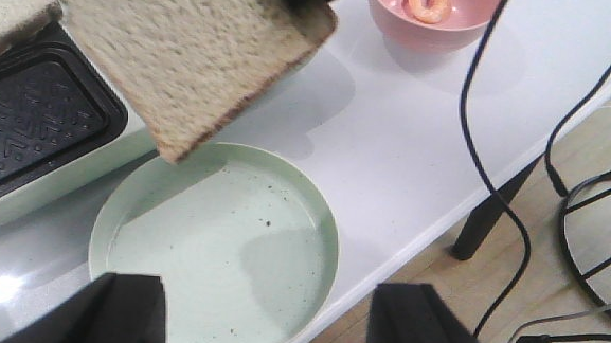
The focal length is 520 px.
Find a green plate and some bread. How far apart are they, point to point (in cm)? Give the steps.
Green plate: pixel (235, 231), depth ~ 41.1 cm
Bread: pixel (193, 38), depth ~ 25.3 cm
Difference across the image ~ 10.5 cm
Depth difference = 41.1 - 25.3 = 15.8 cm
Straight-line distance = sqrt(difference across the image**2 + depth difference**2) = sqrt(10.5**2 + 15.8**2) = 19.0 cm
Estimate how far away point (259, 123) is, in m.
0.48
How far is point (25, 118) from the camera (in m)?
0.40
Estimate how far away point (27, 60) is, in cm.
42.7
